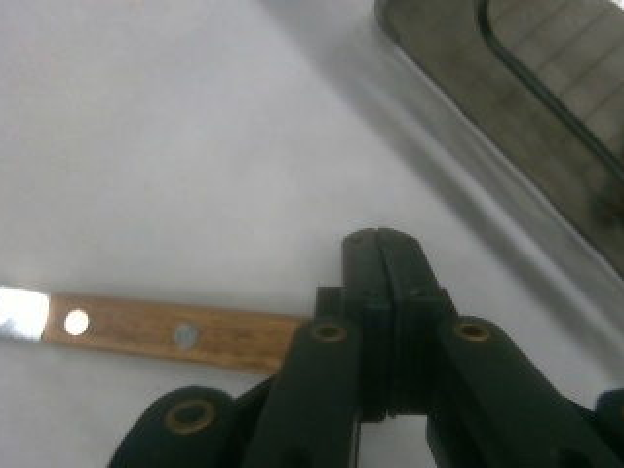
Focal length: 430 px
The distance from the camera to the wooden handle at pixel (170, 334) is 10.6 cm.
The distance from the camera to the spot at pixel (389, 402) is 7.6 cm.
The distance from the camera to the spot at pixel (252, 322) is 10.5 cm.
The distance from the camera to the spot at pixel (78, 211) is 12.4 cm.
